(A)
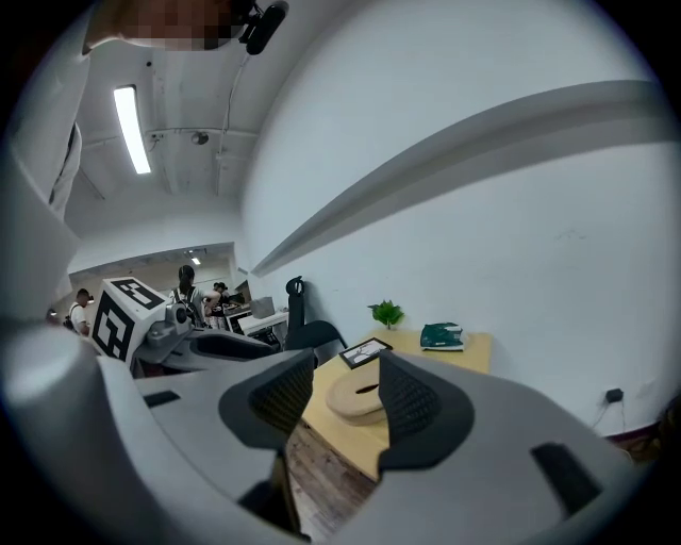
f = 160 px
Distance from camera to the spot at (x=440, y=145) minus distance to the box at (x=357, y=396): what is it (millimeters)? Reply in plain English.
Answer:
Roughly 81 millimeters farther from the camera.
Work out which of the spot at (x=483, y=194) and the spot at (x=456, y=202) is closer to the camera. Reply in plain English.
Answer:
It looks like the spot at (x=483, y=194) is nearer.
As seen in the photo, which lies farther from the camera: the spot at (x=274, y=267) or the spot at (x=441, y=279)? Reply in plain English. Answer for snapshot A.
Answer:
The spot at (x=274, y=267) is the farther one.
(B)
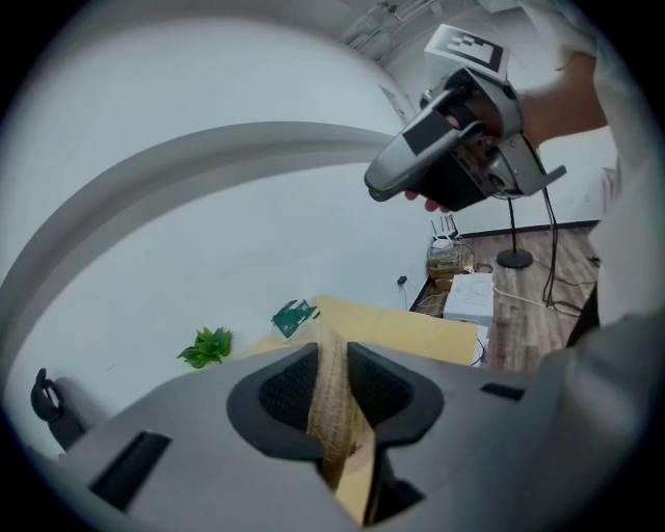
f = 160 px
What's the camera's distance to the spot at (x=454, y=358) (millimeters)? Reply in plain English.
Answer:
Estimated at 230 millimeters.
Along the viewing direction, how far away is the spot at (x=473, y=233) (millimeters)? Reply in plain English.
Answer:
1877 millimeters.
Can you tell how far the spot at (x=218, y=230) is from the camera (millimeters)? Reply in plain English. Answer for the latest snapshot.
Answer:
Around 499 millimeters.
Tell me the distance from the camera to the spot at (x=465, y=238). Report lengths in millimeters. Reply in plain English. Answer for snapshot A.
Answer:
Its depth is about 527 millimeters.
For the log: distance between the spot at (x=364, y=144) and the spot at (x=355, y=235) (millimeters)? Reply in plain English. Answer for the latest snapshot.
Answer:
About 793 millimeters, straight-line.
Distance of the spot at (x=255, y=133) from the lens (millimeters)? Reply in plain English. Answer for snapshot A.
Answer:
1584 millimeters, roughly.
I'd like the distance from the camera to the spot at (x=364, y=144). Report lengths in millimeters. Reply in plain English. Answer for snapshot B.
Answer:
Roughly 1052 millimeters.
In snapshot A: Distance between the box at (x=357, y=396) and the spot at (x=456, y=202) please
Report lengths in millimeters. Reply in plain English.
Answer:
Close to 750 millimeters.
